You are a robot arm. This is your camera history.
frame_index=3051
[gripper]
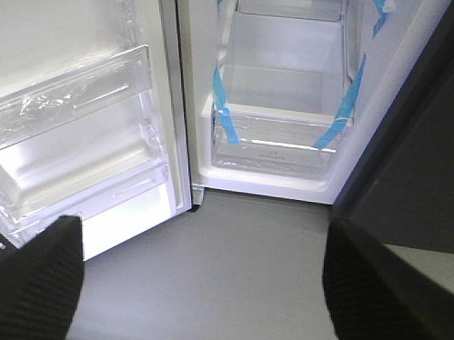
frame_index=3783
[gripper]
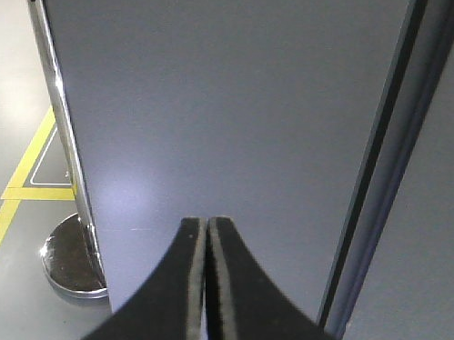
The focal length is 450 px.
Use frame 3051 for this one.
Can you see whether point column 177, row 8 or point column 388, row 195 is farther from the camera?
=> point column 388, row 195
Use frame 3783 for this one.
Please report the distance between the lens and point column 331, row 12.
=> about 0.453 m
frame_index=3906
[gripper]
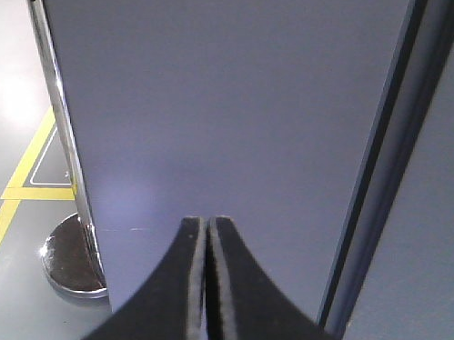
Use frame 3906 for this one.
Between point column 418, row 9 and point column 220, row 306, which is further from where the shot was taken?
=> point column 418, row 9
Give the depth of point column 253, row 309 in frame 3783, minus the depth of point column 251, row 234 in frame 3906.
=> -0.602 m
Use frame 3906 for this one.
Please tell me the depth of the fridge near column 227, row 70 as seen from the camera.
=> about 0.495 m
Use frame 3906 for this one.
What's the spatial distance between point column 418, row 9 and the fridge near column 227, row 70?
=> about 0.216 m
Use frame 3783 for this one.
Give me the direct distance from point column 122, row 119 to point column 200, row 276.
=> about 0.470 m
